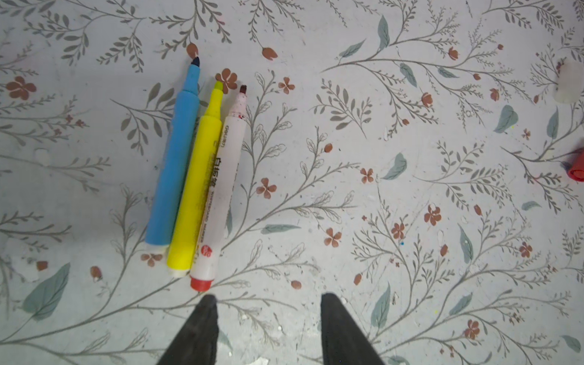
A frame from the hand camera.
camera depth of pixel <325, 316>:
9 centimetres
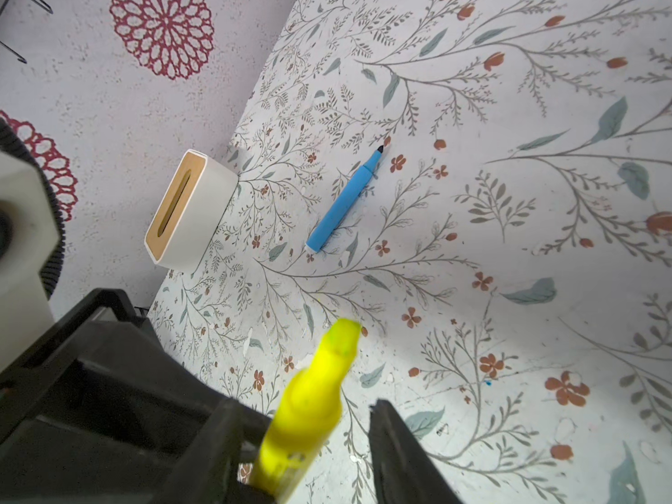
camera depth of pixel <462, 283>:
22 centimetres
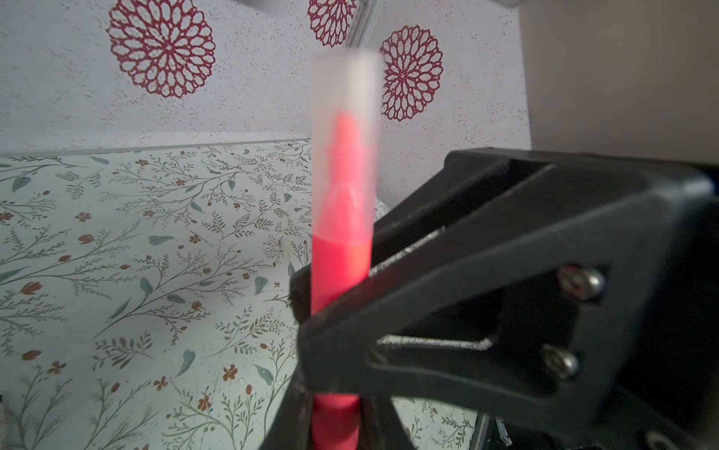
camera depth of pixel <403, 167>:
74 centimetres
